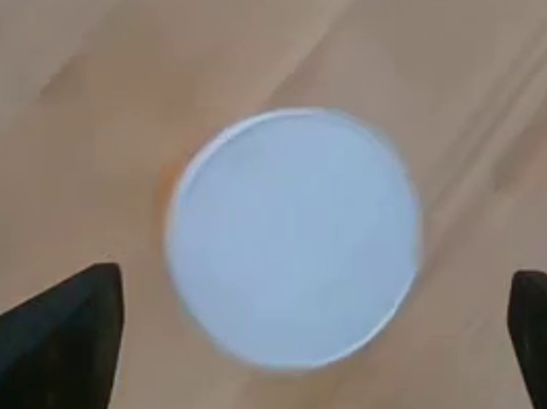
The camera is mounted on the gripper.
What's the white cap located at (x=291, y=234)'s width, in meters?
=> Approx. 0.045 meters
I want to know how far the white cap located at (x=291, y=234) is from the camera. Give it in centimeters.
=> Approx. 11.6 centimeters
